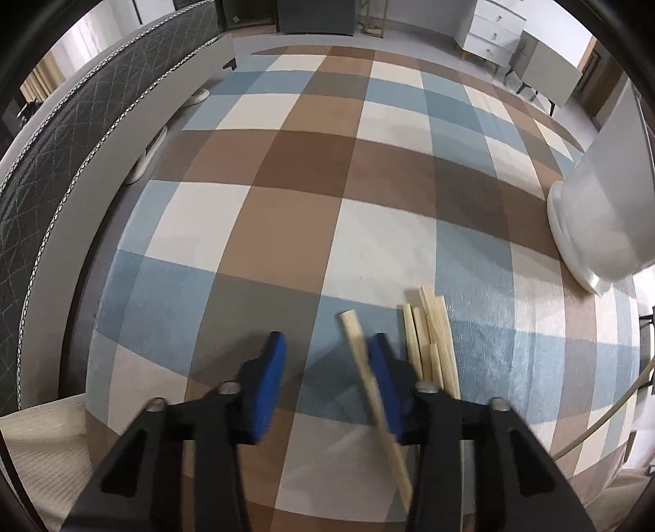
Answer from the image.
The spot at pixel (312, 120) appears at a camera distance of 18.1 cm.
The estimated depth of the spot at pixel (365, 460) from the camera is 10.5 cm.
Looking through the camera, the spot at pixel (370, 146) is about 17.1 cm away.
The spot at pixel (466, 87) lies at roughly 22.3 cm from the camera.
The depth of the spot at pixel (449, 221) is 15.0 cm.
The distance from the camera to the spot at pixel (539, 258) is 14.3 cm.
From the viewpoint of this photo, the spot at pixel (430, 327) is 12.5 cm away.
